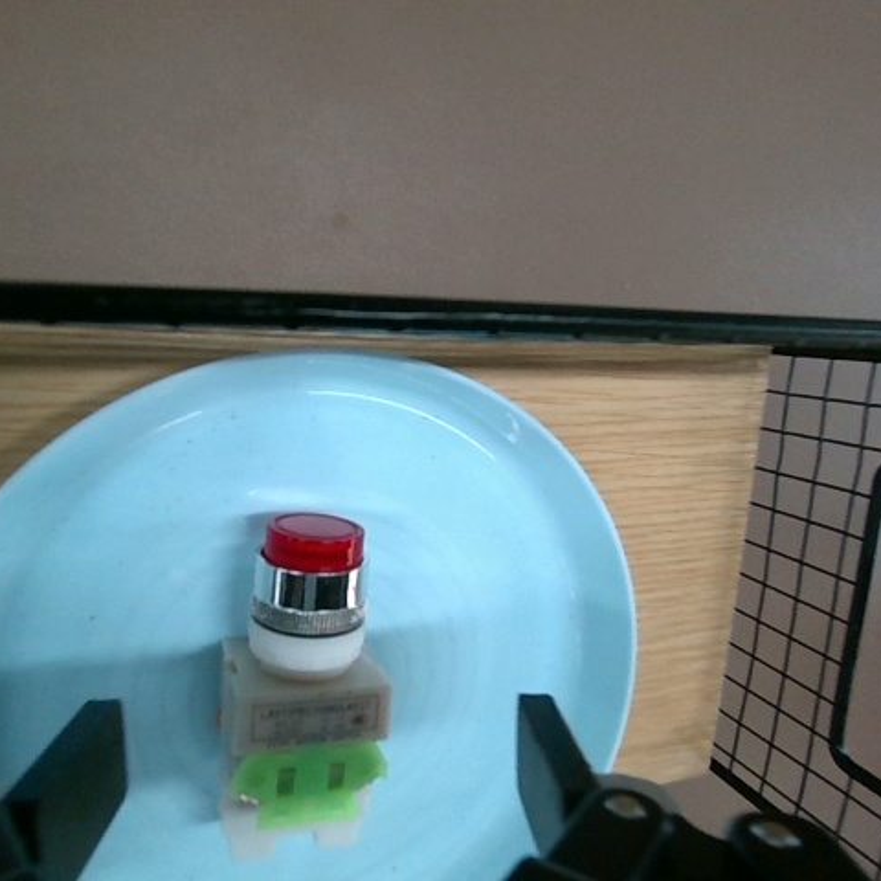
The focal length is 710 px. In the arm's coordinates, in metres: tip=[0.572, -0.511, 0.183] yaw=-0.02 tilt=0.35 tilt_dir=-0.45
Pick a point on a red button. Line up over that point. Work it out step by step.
Red button: pixel (311, 689)
Going straight down, the gripper lands at: (324, 717)
Gap right in the picture ≈ -0.003 m
Gap up in the picture ≈ 0.008 m
Picture right, in the arm's axes = (cos(yaw), sin(yaw)) = (cos(-0.02), sin(-0.02)) = (1.000, -0.020)
Picture up, in the arm's axes = (-sin(yaw), cos(yaw)) = (0.020, 1.000)
Move = gap right · picture right + gap up · picture up = -0.003 · (1.000, -0.020) + 0.008 · (0.020, 1.000) = (-0.003, 0.008) m
Target = tip + move = (0.572, -0.511) + (-0.003, 0.008) = (0.569, -0.503) m
Distance to move = √((-0.003)² + 0.008²) = 0.009 m
Lined up before moving (within 0.02 m)? 0.009 < 0.02, so yes
